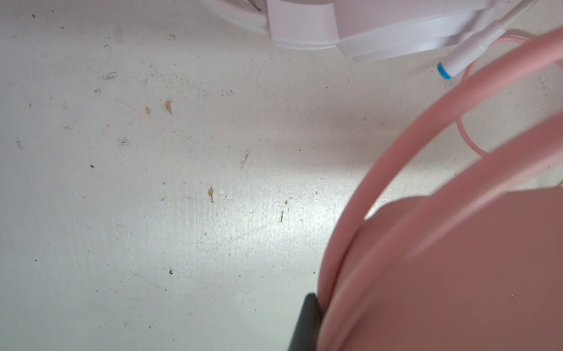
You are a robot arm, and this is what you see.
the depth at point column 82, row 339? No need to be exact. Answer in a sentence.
That's 243 mm.
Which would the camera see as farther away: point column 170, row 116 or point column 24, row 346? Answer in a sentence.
Point column 24, row 346 is further away.
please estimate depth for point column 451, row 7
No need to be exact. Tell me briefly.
Approximately 108 mm.
